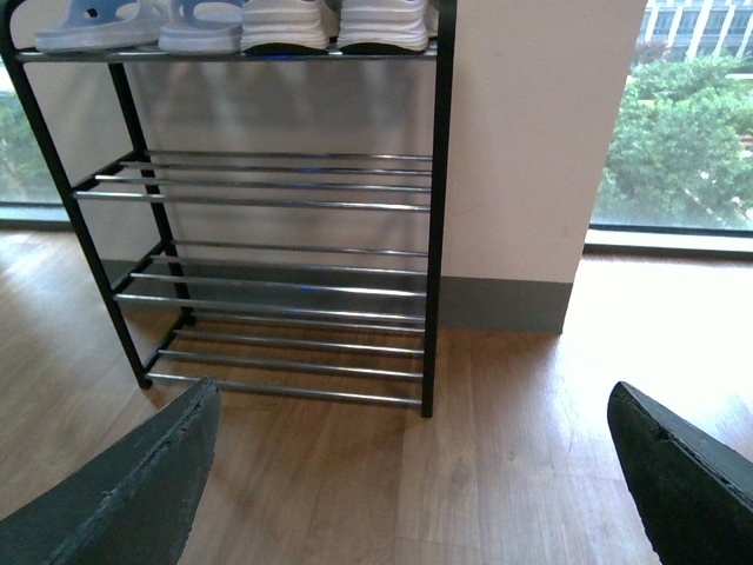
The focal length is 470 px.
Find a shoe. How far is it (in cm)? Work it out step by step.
Location: (374, 26)
Edge pixels: (341, 27), (425, 27)
Span in pixels = 425 - 341 = 84 px
Physical span ≈ 8.7 cm
Depth = focal length * physical span / span in pixels = 470 * 8.7 / 84 = 48.7 cm
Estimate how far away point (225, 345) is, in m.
0.906
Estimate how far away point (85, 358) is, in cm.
89.5
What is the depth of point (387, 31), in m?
0.482
